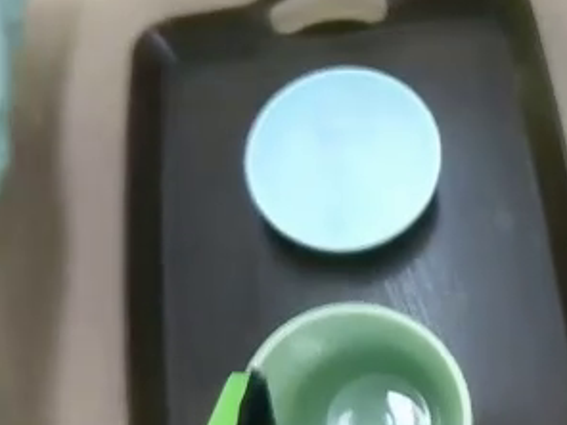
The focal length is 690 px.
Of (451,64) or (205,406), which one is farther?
(451,64)

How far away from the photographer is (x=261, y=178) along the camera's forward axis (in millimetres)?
405

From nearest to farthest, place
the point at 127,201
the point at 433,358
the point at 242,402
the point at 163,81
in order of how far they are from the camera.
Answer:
the point at 242,402
the point at 433,358
the point at 127,201
the point at 163,81

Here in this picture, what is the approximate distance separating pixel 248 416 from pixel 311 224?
0.863 feet

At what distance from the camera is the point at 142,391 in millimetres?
414

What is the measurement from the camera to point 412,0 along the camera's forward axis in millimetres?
473

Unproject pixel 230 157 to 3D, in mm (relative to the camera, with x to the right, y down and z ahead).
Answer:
(-36, -37, 473)

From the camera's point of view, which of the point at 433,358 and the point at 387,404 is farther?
the point at 387,404

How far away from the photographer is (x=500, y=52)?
0.46 meters

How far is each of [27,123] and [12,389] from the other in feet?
0.66

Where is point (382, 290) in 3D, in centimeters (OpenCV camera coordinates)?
(6.0, 4.8, 42.4)

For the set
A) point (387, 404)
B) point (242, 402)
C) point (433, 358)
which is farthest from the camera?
point (387, 404)

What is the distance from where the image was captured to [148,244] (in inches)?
17.79

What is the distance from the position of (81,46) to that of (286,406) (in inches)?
13.91

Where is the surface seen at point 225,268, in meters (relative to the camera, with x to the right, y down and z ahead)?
(-0.038, 0.036, 0.449)

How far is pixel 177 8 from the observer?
0.53 meters

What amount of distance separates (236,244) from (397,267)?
10.5 cm

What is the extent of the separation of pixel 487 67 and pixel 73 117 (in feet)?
1.01

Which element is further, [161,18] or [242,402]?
[161,18]

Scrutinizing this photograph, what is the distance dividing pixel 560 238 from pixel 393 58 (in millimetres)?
171

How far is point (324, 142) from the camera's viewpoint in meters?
0.41

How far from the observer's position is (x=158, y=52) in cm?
49.9

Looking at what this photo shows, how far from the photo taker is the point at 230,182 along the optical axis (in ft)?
1.53
